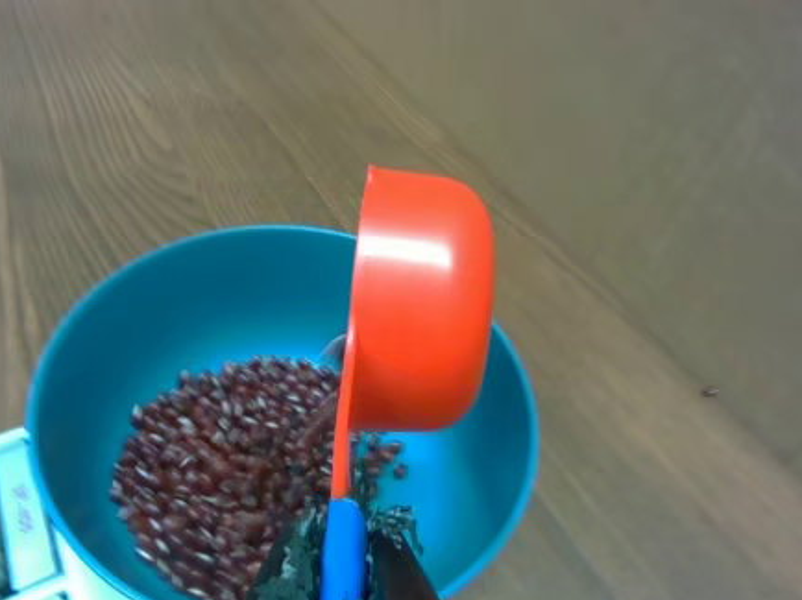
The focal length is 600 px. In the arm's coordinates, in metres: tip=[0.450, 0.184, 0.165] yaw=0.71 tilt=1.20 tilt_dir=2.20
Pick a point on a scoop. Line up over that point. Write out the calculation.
Scoop: at (424, 274)
Going straight down, the gripper lands: below the image
Gap right in the image ≈ 0.008 m
Gap up in the image ≈ 0.045 m
Image right, in the arm's axes = (cos(yaw), sin(yaw)) = (cos(0.71), sin(0.71)) = (0.758, 0.652)
Image up, in the arm's axes = (-sin(yaw), cos(yaw)) = (-0.652, 0.758)
Move = gap right × image right + gap up × image up = 0.008 × (0.758, 0.652) + 0.045 × (-0.652, 0.758) = (-0.023, 0.039) m
New position = tip + move = (0.450, 0.184) + (-0.023, 0.039) = (0.427, 0.223) m
Length of the move = √((-0.023)² + 0.039²) = 0.045 m
Already lined up (within 0.02 m)? 0.045 ≥ 0.02, so no
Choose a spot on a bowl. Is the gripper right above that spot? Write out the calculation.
Bowl: at (235, 294)
Going straight down, the gripper lands: below the image
Gap right in the image ≈ -0.037 m
Gap up in the image ≈ 0.155 m
Image right, in the arm's axes = (cos(yaw), sin(yaw)) = (cos(0.71), sin(0.71)) = (0.758, 0.652)
Image up, in the arm's axes = (-sin(yaw), cos(yaw)) = (-0.652, 0.758)
Move = gap right × image right + gap up × image up = -0.037 × (0.758, 0.652) + 0.155 × (-0.652, 0.758) = (-0.129, 0.093) m
New position = tip + move = (0.450, 0.184) + (-0.129, 0.093) = (0.321, 0.277) m
Length of the move = √((-0.129)² + 0.093²) = 0.159 m
Lined up (within 0.02 m)? 0.159 ≥ 0.02, so no
